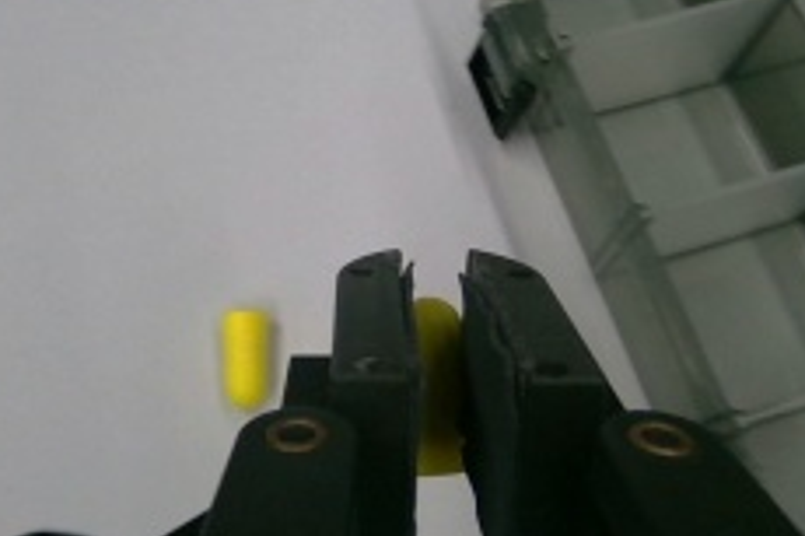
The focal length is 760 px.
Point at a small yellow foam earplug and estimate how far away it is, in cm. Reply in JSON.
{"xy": [246, 320], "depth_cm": 19.7}
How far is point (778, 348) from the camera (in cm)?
20.3
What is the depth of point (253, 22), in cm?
24.5
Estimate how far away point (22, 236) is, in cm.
22.0
